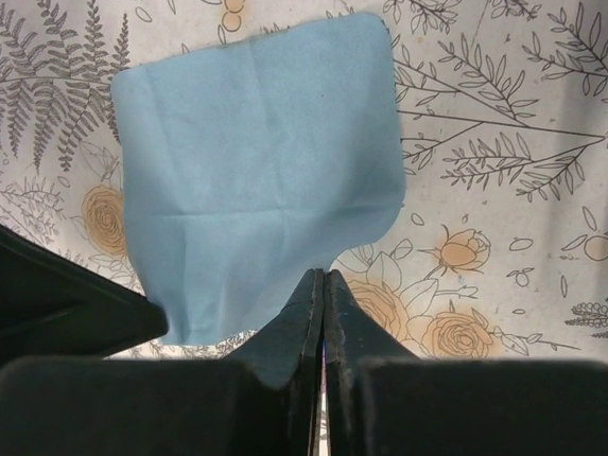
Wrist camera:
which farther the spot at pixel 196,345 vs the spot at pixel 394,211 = spot at pixel 196,345
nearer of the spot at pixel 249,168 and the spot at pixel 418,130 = spot at pixel 418,130
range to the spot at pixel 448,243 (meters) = 0.18
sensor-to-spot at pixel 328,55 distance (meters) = 0.18
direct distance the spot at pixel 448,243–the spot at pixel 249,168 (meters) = 0.09
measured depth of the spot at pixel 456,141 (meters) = 0.17
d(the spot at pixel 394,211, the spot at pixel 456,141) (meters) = 0.04
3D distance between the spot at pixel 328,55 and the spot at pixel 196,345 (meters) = 0.15
